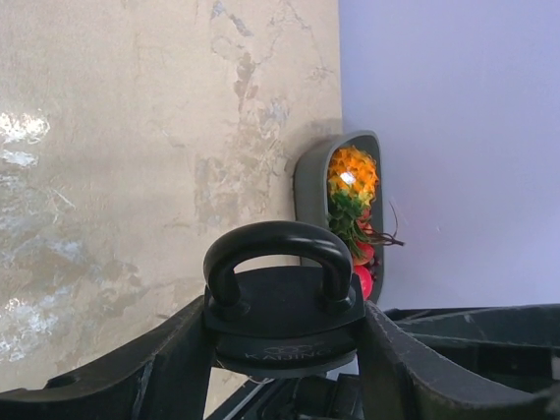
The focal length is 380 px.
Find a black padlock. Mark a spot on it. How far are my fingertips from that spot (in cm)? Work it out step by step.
Where the fingertips would meet: at (285, 302), depth ≈ 14.8 cm
Black padlock: at (282, 322), depth ≈ 11.6 cm
Forward = object depth − fingertip depth = 11.6 − 14.8 = -3.2 cm
Right of the fingertips ≈ 0.1 cm
Down from the fingertips ≈ 0.1 cm
Distance = √(forward² + right² + down²) = √((-3.2)² + 0.1² + 0.1²) = 3.2 cm
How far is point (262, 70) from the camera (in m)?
0.490
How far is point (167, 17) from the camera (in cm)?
35.6
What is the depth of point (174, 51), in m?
0.366
